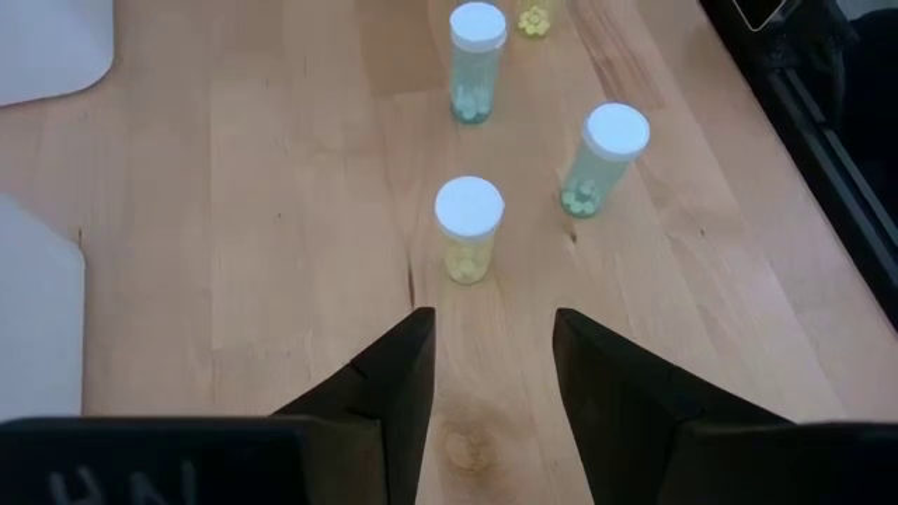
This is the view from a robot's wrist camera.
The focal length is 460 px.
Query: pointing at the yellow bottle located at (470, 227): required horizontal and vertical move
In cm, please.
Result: 0.3 to the left; 0.5 up
